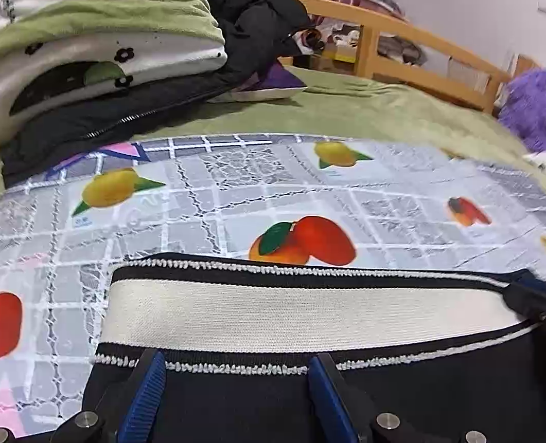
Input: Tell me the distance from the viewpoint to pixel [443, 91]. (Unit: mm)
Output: ~1021mm
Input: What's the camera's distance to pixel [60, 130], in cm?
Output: ~33cm
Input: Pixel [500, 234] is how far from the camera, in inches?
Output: ~12in
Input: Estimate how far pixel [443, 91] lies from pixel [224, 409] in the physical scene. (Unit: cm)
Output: ~129cm
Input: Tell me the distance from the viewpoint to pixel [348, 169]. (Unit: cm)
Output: ~34cm
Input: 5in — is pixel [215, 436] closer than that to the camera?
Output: Yes
